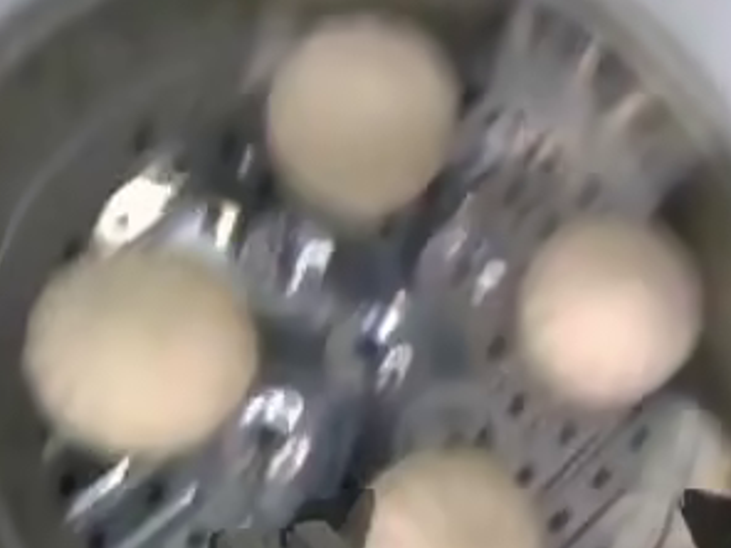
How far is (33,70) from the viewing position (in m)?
0.290

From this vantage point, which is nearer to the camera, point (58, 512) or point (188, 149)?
point (58, 512)

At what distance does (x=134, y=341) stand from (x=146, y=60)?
4.71 inches

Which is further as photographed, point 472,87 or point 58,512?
point 472,87

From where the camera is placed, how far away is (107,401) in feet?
0.922

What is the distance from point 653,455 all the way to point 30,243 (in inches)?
10.13

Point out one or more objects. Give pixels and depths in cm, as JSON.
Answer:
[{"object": "steamed baozi", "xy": [364, 114], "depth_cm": 31.3}]

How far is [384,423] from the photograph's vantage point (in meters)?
0.316

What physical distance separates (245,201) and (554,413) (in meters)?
0.151

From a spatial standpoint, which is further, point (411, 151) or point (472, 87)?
point (472, 87)

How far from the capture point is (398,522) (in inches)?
10.50

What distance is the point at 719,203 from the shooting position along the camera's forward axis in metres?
0.283

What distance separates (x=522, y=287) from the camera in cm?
32.1

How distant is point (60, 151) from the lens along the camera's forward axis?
334 millimetres

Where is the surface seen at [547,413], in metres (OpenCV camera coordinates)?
(0.074, 0.056, 0.318)

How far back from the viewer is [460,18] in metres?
0.339

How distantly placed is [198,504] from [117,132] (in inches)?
5.89

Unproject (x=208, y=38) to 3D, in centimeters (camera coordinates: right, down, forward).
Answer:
(-6.1, -9.4, 34.3)
